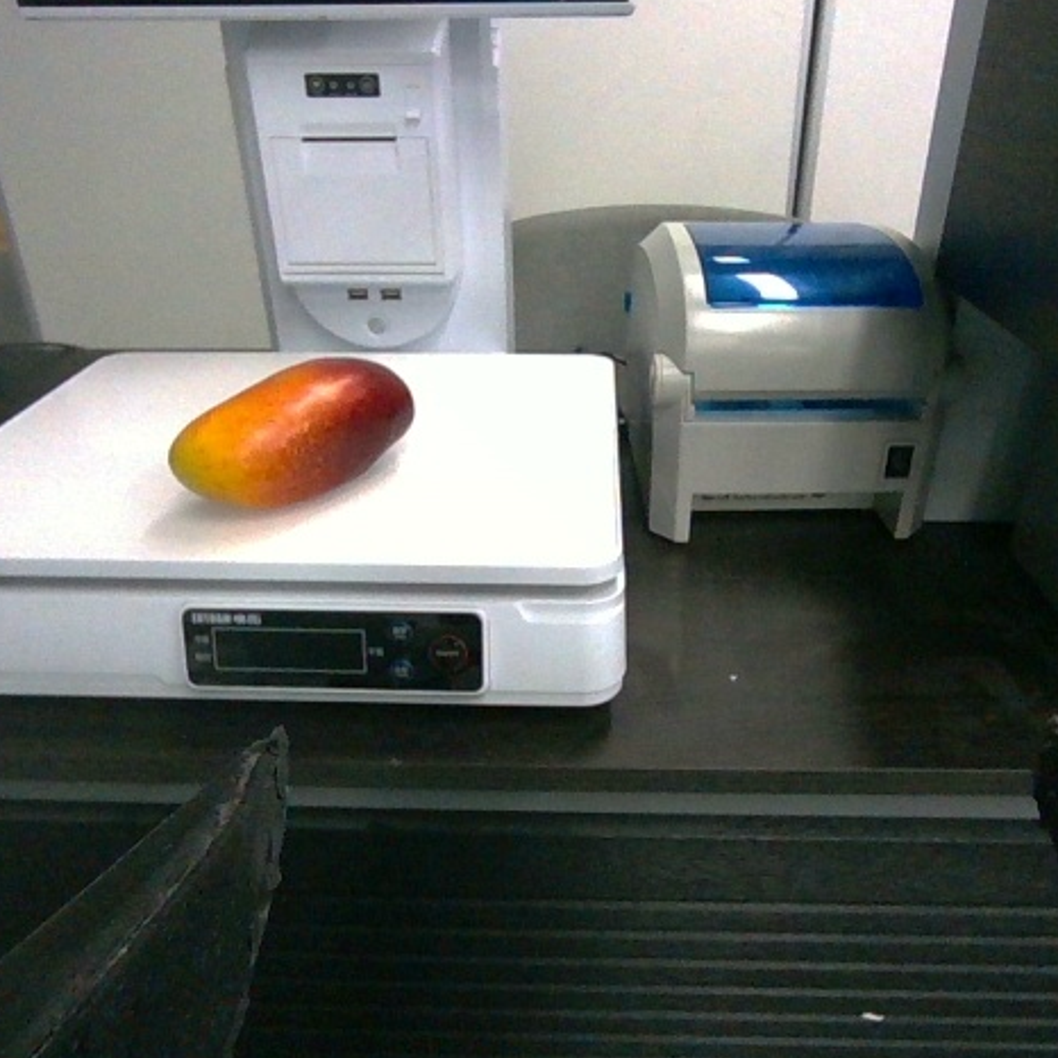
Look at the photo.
Please estimate the real-world length of the mango seen at x=305, y=430, taking its longest visible dimension.
(1) 46 millimetres
(2) 30 millimetres
(3) 111 millimetres
(4) 72 millimetres

(3) 111 millimetres

Looking at the picture, what's the actual width of the mango seen at x=305, y=430?
(1) 57 millimetres
(2) 29 millimetres

(1) 57 millimetres

Looking at this photo, what's the depth of the white-and-blue printer seen at x=788, y=339?
(1) 511 millimetres
(2) 1082 millimetres

(1) 511 millimetres

Which is the closer of the two, the mango seen at x=305, y=430 or the blue lid seen at x=759, y=264?
(1) the blue lid
(2) the mango

(2) the mango

